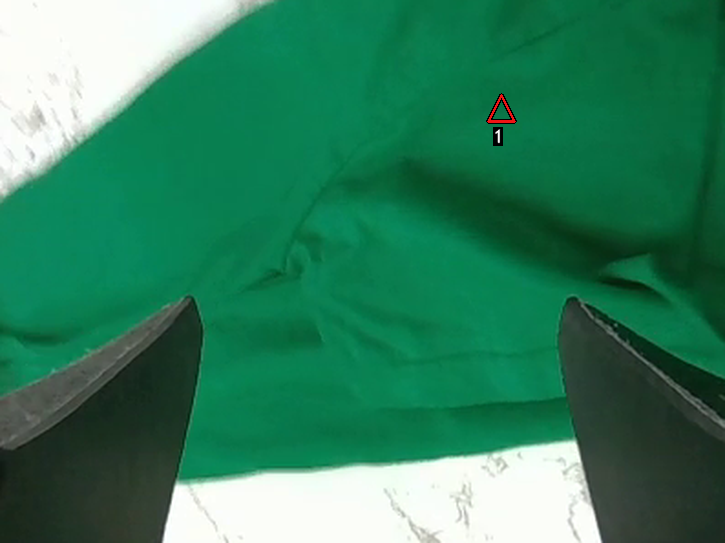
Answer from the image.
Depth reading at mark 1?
245 mm
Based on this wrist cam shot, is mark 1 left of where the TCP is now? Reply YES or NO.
NO
